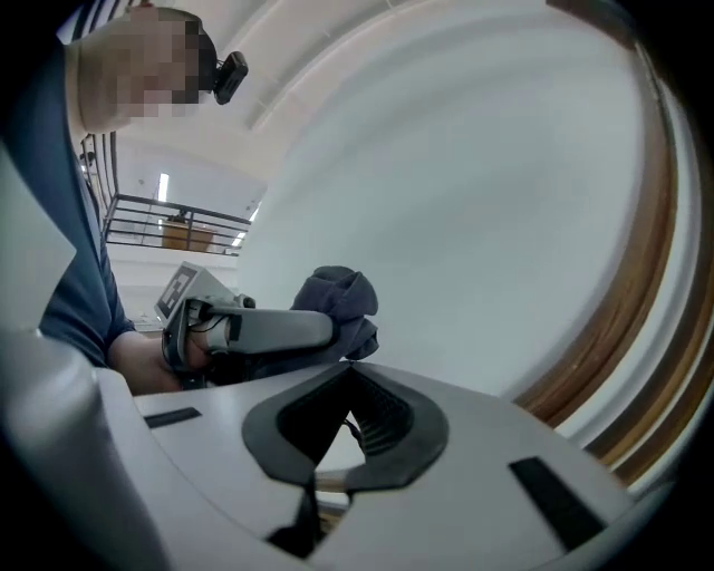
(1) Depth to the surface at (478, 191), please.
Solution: 9.5 in
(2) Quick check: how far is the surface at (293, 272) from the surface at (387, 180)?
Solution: 14.9 in
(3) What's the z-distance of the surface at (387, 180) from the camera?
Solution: 13.3 in
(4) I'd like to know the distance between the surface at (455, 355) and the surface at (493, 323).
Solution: 3.4 in
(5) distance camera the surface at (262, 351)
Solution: 4.2 in
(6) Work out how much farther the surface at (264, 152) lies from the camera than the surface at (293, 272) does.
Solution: 117.7 in
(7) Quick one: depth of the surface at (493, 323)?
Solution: 9.1 in
